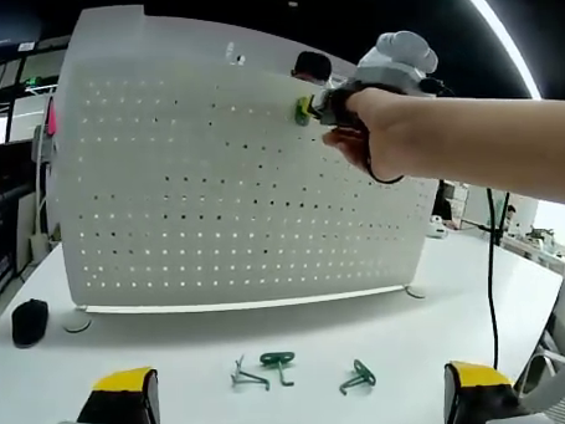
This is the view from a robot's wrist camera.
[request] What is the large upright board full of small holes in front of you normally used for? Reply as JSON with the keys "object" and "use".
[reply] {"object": "pegboard", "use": "hanging tools or other items on hooks"}
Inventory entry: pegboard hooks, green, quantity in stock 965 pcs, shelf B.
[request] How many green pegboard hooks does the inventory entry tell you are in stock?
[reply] 965 pcs
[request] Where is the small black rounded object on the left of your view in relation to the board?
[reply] It is on the white table, next to the left foot of the board.
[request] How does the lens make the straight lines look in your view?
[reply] Curved, with wide-angle distortion
[request] closer to camera: the spot at x=396, y=351 or the dark green hook at x=278, y=363?
[reply] the dark green hook
